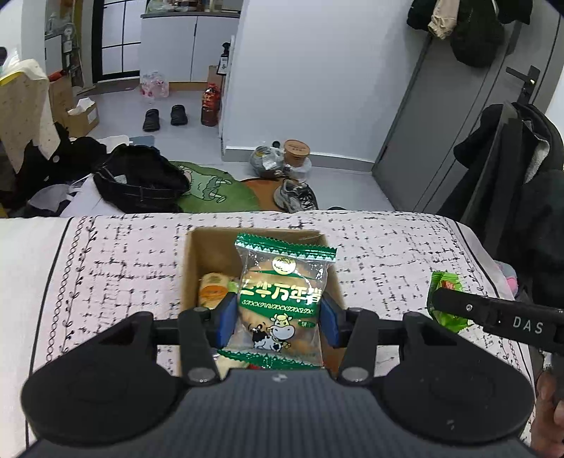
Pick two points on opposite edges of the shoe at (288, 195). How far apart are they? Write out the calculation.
True span: about 18.0 cm
Edge pixels: (273, 198), (313, 192)
Span in the image = sqrt((313 - 273)^2 + (198 - 192)^2) = 40 px
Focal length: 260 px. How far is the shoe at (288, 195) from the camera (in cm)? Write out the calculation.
Distance from the camera = focal length * true span / span in the image = 260 * 18.0 / 40 = 117.0 cm
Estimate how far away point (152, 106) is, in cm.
172.1
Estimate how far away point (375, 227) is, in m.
0.47
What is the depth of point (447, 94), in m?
0.93
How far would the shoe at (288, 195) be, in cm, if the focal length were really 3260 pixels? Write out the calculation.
Distance from the camera = focal length * true span / span in the image = 3260 * 18.0 / 40 = 1467.0 cm
